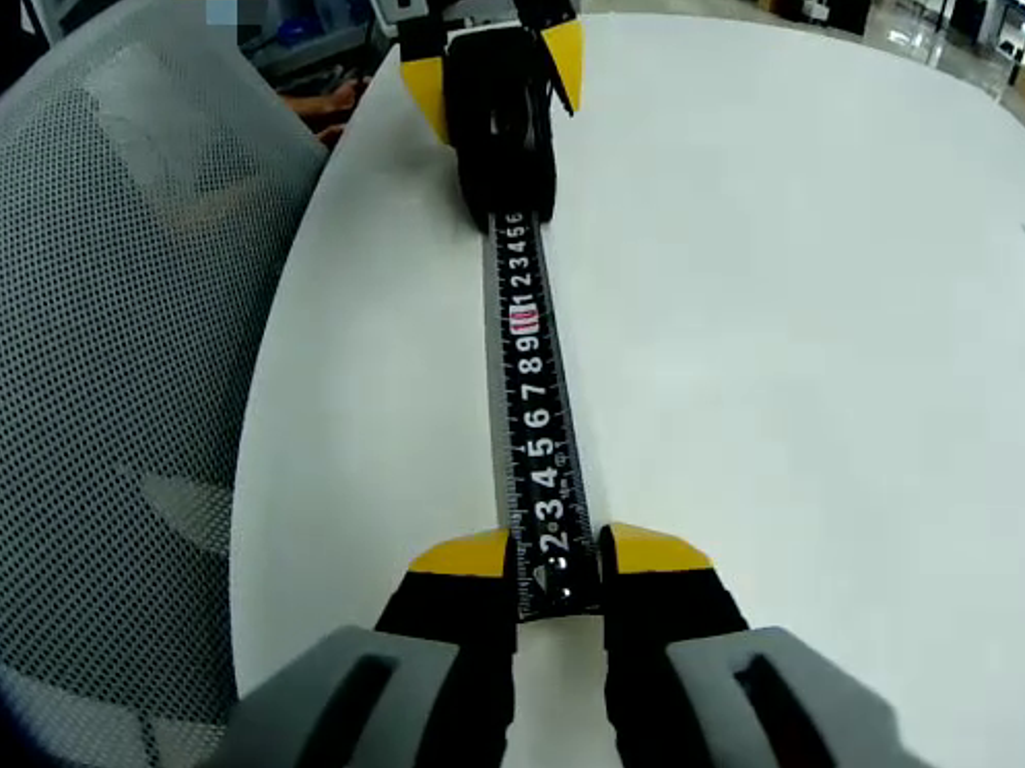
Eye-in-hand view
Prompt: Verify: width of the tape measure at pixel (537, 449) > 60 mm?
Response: no

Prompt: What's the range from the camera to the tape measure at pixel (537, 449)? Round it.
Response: approximately 13 cm

